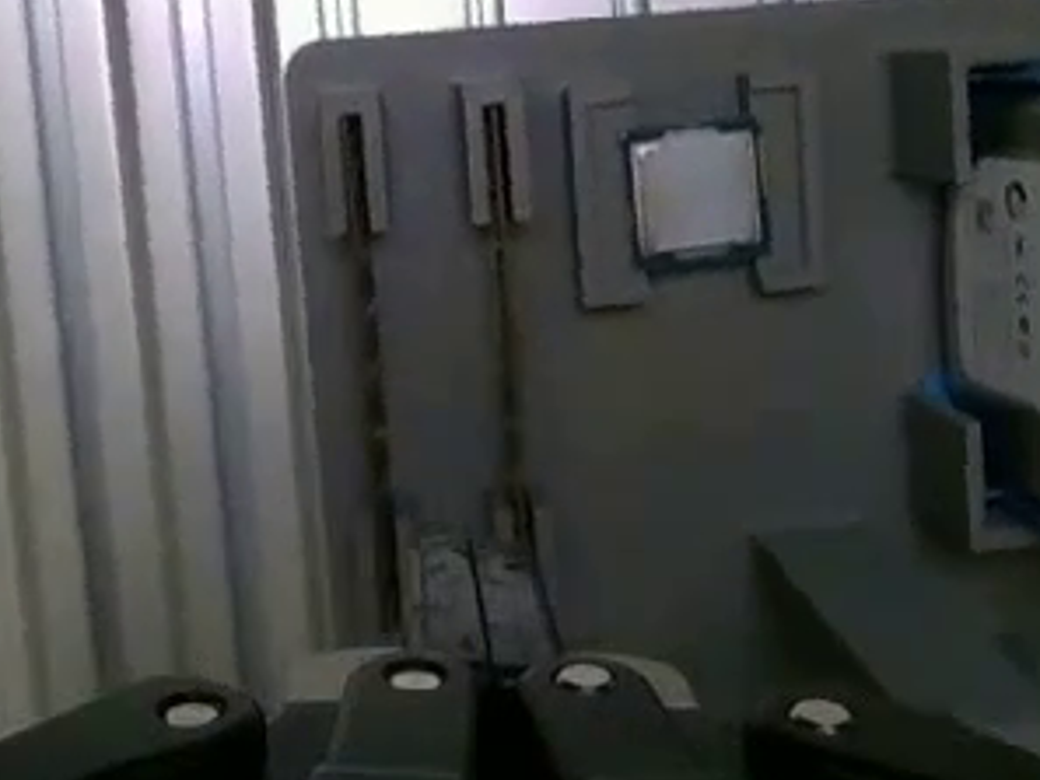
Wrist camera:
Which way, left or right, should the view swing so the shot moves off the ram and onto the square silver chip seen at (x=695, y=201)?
Right
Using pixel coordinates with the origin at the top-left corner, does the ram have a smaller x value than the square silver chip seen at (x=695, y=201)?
Yes
